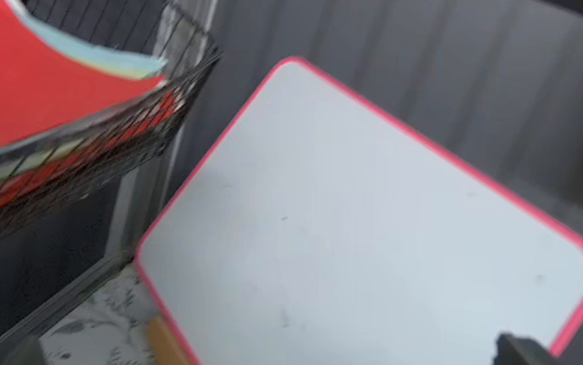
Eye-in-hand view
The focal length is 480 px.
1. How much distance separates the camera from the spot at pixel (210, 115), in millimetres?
approx. 577 mm
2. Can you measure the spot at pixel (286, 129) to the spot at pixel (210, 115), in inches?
approx. 5.1 in
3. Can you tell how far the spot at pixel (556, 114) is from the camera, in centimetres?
approx. 45.6 cm
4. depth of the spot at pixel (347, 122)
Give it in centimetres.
approx. 45.9 cm
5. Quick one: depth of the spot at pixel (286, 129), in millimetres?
approx. 491 mm
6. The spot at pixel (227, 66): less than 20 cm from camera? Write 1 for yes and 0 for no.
0
